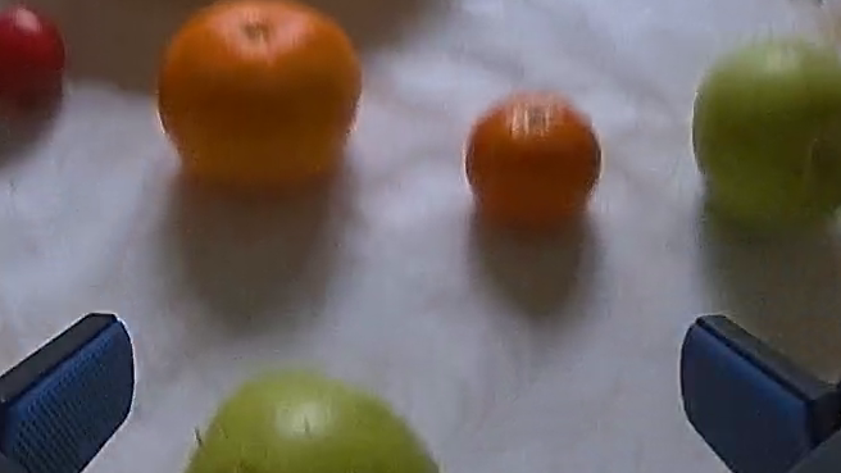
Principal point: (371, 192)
> Determine the vector, in mm, from the camera's origin to the small mandarin, with components along x right, y down, z forward.
(35, 14, 246)
> Relative to the camera, where is the green apple? Axes are x right, y down, z forward; units are mm.
(99, 8, 230)
